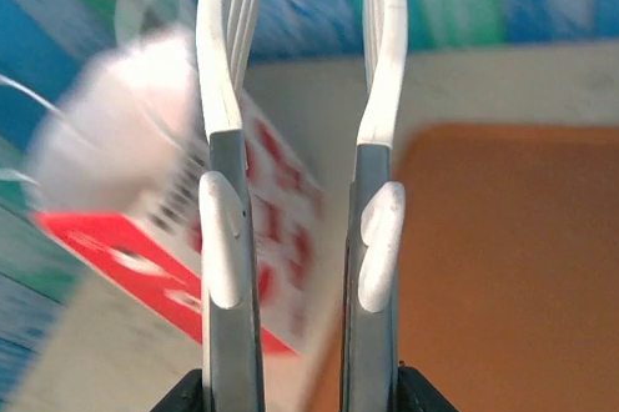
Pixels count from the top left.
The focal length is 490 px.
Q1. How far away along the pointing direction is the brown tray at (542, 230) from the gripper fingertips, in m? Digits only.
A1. 0.339

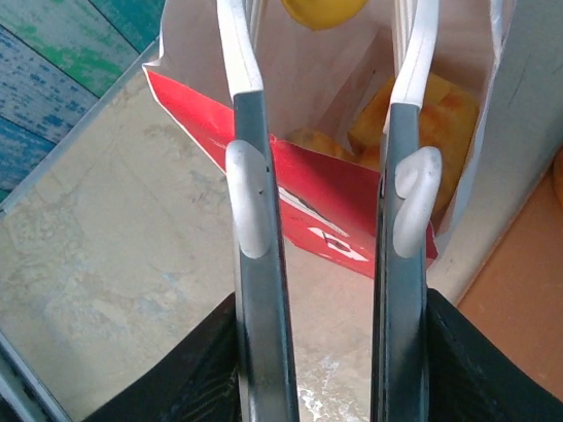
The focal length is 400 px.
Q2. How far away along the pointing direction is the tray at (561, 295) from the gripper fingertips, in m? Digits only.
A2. 0.171

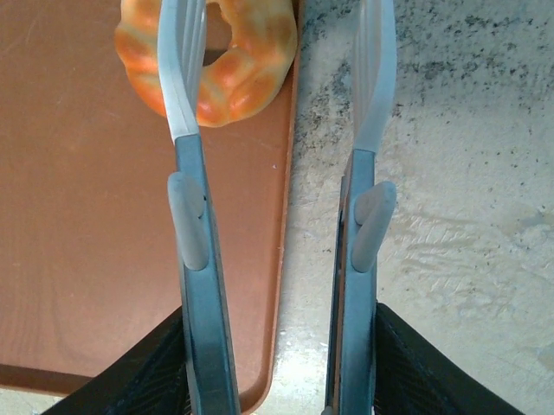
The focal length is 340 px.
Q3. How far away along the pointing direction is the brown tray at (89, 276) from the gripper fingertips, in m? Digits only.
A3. 0.113

